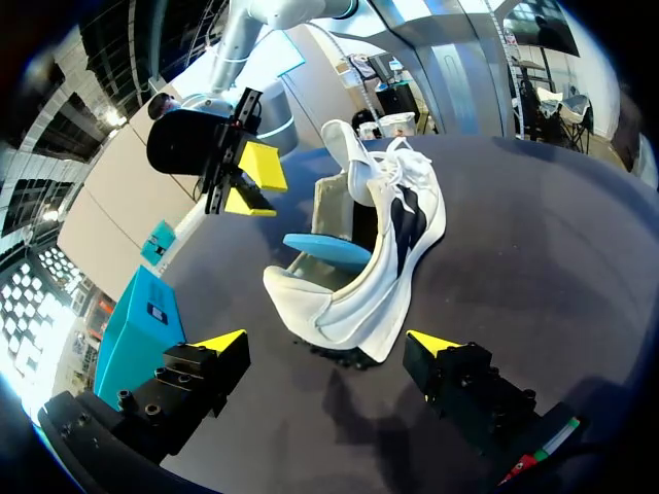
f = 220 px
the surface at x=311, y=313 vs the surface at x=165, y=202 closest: the surface at x=311, y=313
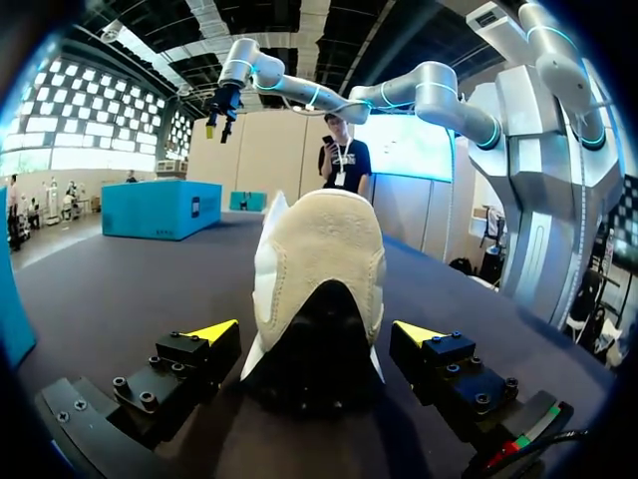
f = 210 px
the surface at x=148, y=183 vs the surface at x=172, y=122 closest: the surface at x=148, y=183
